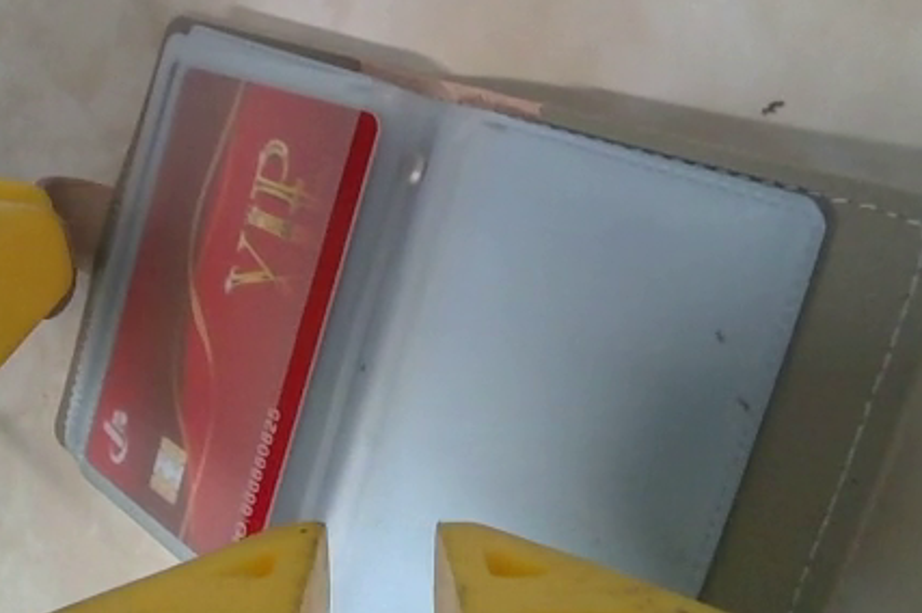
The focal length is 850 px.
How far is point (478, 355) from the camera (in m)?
0.128
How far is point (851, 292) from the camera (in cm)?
10.8
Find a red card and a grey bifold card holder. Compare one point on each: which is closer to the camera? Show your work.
Red card: at (264, 167), depth: about 15.2 cm
Grey bifold card holder: at (625, 339), depth: about 11.5 cm
Compare the depths: 11.5 < 15.2
Answer: grey bifold card holder
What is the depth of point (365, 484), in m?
0.137
